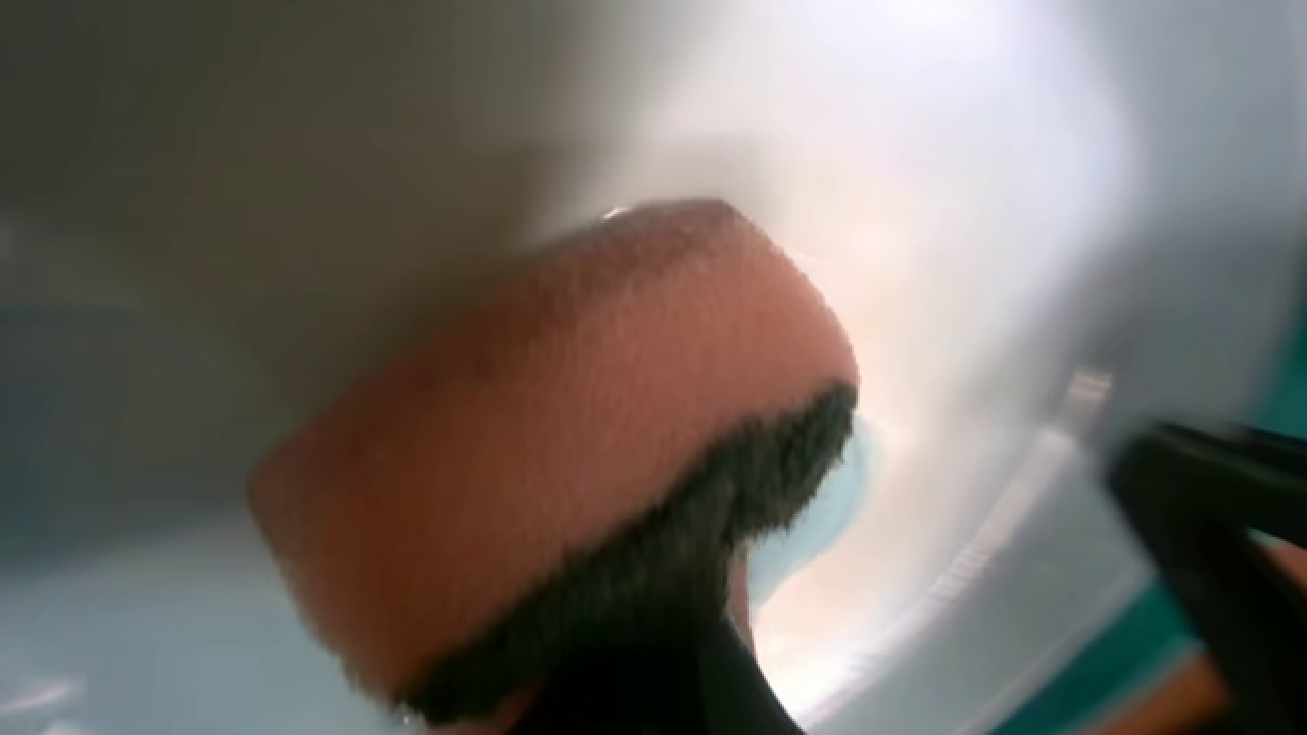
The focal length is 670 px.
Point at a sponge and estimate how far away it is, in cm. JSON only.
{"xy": [519, 501], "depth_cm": 6.3}
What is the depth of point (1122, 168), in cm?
9.0
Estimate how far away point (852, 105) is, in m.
0.073
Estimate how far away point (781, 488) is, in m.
0.075
